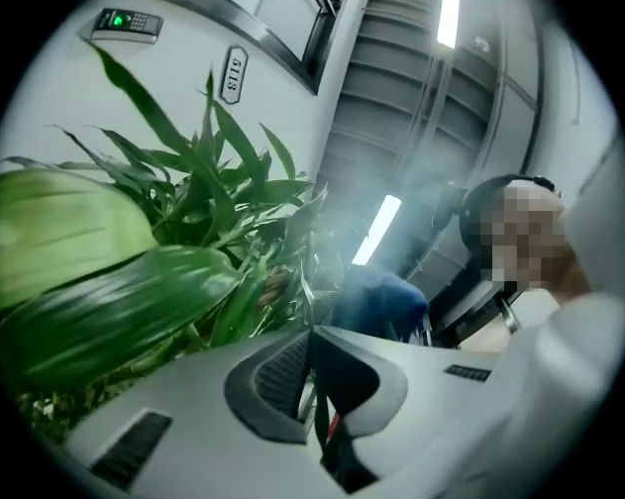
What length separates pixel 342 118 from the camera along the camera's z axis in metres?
1.528

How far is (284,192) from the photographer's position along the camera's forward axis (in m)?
0.267

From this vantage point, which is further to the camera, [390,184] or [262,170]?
[390,184]

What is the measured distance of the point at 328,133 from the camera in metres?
1.650

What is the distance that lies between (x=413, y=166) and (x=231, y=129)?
2.070m

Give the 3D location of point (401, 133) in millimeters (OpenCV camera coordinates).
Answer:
(1091, -1424, 1389)

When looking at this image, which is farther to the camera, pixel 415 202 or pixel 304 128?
pixel 415 202

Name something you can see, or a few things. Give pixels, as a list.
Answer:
- blue cloth (380, 300)
- keypad (127, 21)
- person (562, 280)
- potted plant (233, 194)

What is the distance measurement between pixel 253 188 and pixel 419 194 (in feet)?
7.031

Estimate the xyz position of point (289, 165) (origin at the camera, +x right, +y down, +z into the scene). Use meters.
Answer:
(-0.069, -0.255, 0.417)

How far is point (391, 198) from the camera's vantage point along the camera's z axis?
5.181 feet

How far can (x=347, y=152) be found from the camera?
1.744 m

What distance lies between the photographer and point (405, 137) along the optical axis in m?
1.392

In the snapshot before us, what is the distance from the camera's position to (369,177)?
180.5 cm

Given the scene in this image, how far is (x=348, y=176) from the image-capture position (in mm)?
1898

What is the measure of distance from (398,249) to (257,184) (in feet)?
7.728

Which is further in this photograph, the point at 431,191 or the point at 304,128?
the point at 431,191

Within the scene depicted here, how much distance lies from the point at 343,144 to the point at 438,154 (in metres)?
1.230
